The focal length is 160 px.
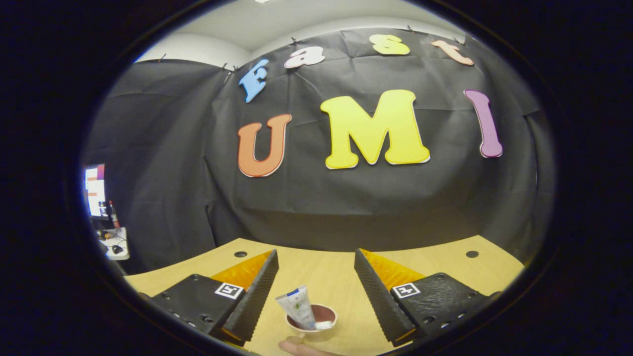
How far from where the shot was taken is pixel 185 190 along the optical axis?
649 mm

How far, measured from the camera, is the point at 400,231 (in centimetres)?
47.3

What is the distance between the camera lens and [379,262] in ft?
0.36

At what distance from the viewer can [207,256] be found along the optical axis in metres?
0.49

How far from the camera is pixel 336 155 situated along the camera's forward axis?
569 millimetres

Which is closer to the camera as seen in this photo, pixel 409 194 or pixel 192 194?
pixel 409 194

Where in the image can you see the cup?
(323, 313)

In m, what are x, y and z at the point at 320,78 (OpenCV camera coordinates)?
(0.007, -0.561, 0.608)

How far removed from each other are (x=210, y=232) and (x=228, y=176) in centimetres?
40.5

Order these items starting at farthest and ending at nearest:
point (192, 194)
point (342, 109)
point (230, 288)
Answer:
point (192, 194), point (342, 109), point (230, 288)

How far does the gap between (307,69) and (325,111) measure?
34.8 centimetres

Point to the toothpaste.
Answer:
(297, 306)

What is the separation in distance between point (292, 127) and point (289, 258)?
60.3 centimetres

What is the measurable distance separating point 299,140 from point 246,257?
1.897 ft

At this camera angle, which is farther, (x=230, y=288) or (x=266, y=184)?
(x=266, y=184)

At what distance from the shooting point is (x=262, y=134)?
69.2cm

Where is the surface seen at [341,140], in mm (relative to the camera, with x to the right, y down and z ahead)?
(84, -173, 565)

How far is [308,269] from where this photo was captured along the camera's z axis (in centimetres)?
44.2

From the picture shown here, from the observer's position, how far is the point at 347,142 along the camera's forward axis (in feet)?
1.82
